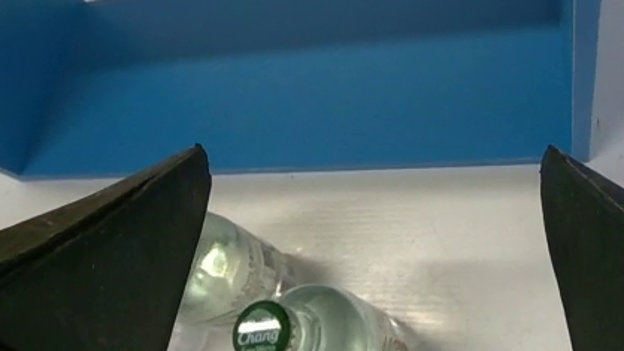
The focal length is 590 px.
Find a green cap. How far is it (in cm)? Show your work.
Location: (263, 327)
Edges: (233, 333), (290, 333)
Size in the image = 290 - 233 = 57 px
Real size ≈ 2.5 cm
Depth = focal length * real size / size in the image = 590 * 2.5 / 57 = 25.9 cm
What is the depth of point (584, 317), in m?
0.11
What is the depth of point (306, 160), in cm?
47.0
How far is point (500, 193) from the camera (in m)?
0.42
